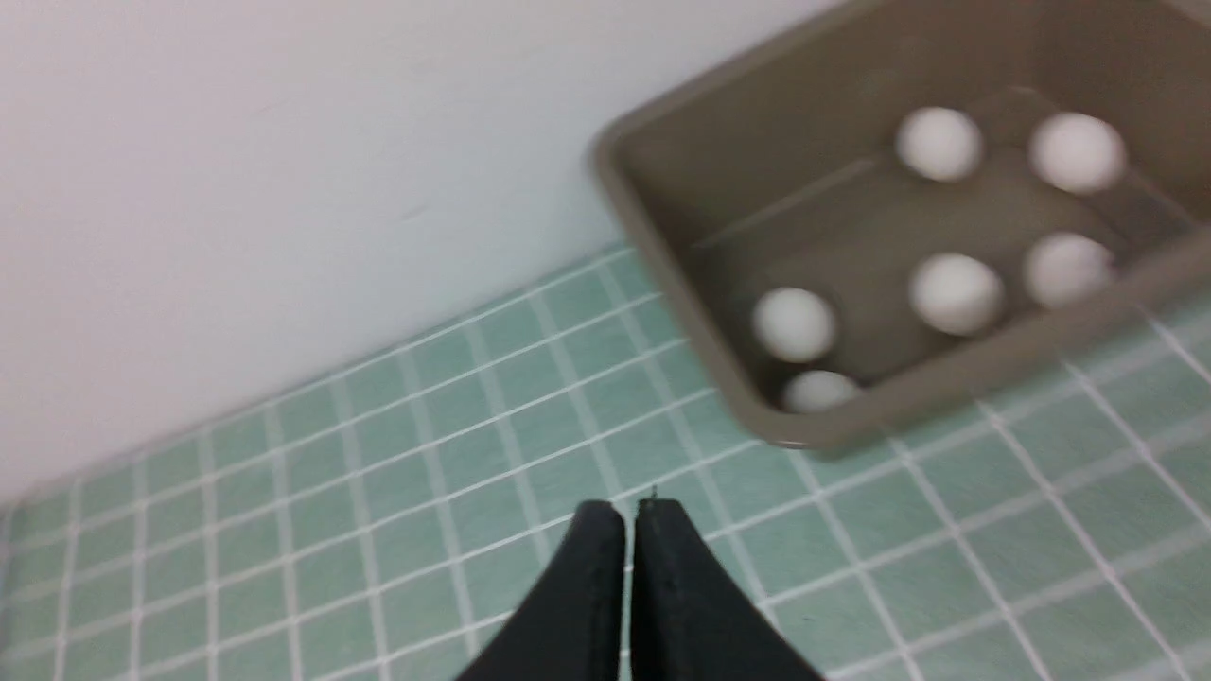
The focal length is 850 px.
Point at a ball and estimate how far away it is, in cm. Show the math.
Location: (939, 143)
Edge pixels: (898, 133), (982, 154)
Size in the image = √((982 - 898)² + (154 - 133)²) = 87 px
Physical size ≈ 4.8 cm
Depth = focal length · physical size / size in the image = 850 · 4.8 / 87 = 46.9 cm
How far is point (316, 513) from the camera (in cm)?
49.9
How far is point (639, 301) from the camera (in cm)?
51.1
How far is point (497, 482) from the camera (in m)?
0.473
